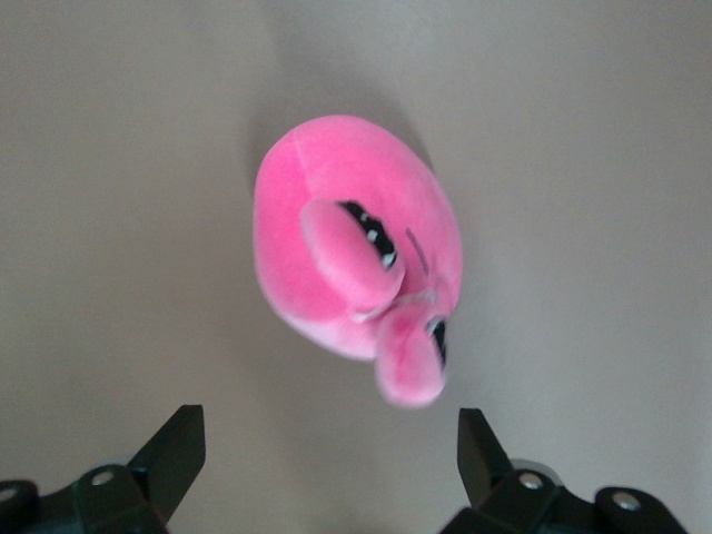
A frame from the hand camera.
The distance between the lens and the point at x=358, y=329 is 0.215 meters.
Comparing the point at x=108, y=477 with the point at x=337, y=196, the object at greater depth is the point at x=337, y=196.
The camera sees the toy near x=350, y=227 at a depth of 0.190 meters.
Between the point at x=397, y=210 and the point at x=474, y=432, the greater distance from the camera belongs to the point at x=397, y=210.
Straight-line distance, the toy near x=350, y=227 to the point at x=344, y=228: 0.003 meters.
